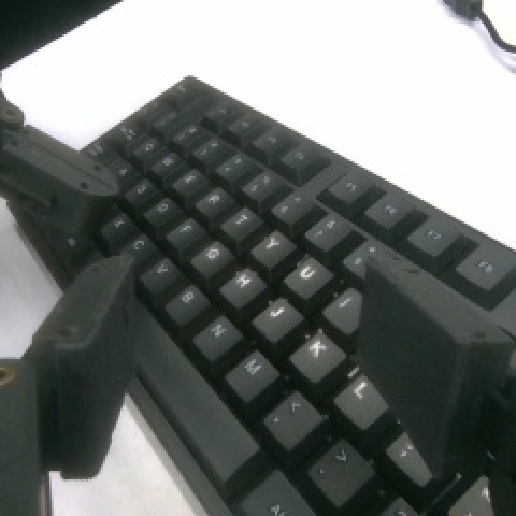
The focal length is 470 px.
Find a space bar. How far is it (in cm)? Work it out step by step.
Location: (220, 443)
Edge pixels: (167, 415), (210, 386)
Span in pixels = √((210 - 167)² + (415 - 386)²) = 52 px
Physical span ≈ 1.7 cm
Depth = focal length × physical span / span in pixels = 470 × 1.7 / 52 = 15.4 cm
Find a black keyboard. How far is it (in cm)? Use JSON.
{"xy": [252, 220], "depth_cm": 18.7}
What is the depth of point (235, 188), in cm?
20.5
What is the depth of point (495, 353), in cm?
6.7
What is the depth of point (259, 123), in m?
0.225
